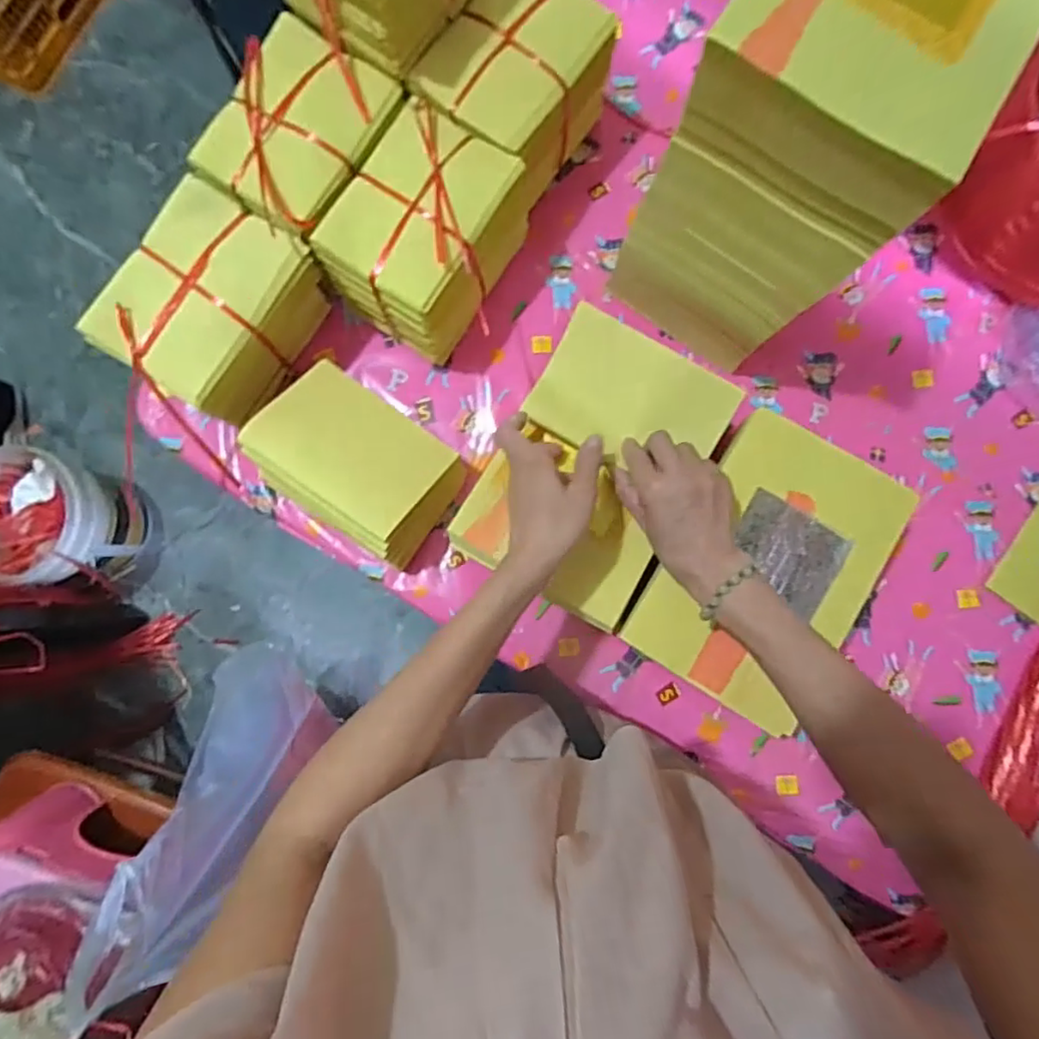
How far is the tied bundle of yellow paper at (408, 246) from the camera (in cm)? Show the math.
Opposite edges: (487, 141), (371, 323)
True span: about 20.7 cm
Apparent span = sqrt((487 - 371)^2 + (323 - 141)^2) = 216 px
Focal length: about 620 px
Distance = focal length * true span / apparent span = 620 * 20.7 / 216 = 59.4 cm
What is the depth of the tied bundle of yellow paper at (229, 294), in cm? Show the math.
Opposite edges: (133, 251), (296, 361)
True span: about 18.2 cm
Apparent span = sqrt((296 - 133)^2 + (361 - 251)^2) = 197 px
Distance = focal length * true span / apparent span = 620 * 18.2 / 197 = 57.3 cm
